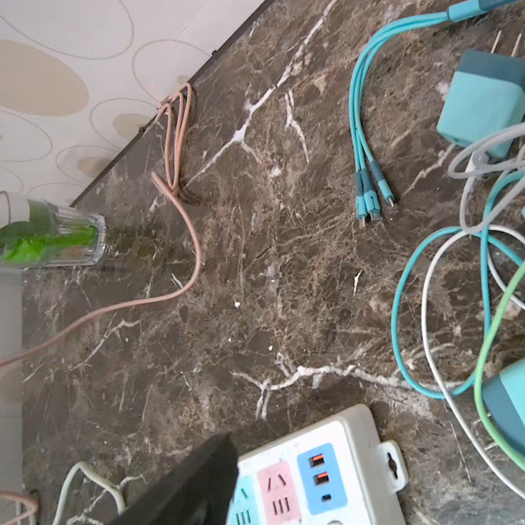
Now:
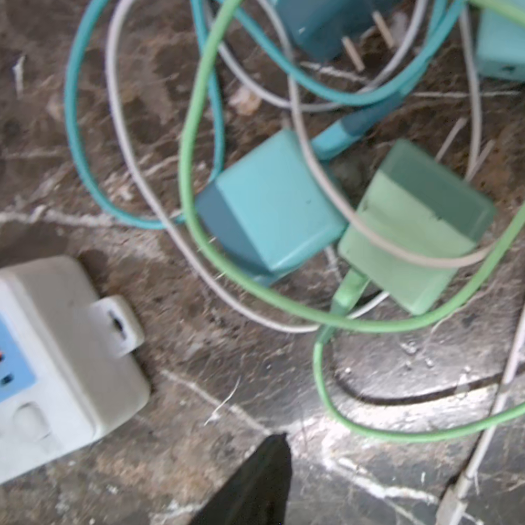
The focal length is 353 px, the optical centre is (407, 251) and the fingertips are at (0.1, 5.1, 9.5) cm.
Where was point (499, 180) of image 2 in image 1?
out of view
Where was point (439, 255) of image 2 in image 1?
out of view
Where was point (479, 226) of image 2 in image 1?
out of view
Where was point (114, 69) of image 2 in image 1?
[428, 289]
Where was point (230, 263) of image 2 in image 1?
[505, 443]
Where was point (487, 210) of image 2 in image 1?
out of view
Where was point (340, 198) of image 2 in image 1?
out of view
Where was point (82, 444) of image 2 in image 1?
out of view
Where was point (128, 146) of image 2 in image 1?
[427, 338]
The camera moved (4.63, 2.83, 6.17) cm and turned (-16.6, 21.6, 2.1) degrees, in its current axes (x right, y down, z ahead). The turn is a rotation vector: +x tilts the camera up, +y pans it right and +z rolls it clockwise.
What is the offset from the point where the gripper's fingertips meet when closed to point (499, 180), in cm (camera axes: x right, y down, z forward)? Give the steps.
In image 1: out of view, so can't triangulate
Depth: about 13.8 cm
Right of the camera: about 3.6 cm
Down from the camera: about -2.6 cm
From the fingertips = (right, down, depth) - fingertips = (3.6, -2.6, 13.8) - (0.1, 5.1, 9.5) = (3.5, -7.7, 4.3) cm
Would the fingertips close on that exact spot? no
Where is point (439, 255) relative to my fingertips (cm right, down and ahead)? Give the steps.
In image 1: out of view, so can't triangulate
Depth: about 11.7 cm
Right of the camera = (x - centre x) * depth / focal length = (439 - 407) * 11.7 / 353 = 1.1 cm
Down from the camera = (y - centre y) * depth / focal length = (255 - 251) * 11.7 / 353 = 0.1 cm
From the fingertips = (right, down, depth) - fingertips = (1.1, 0.1, 11.7) - (0.1, 5.1, 9.5) = (1.0, -5.0, 2.2) cm
Would the fingertips close on that exact spot? no
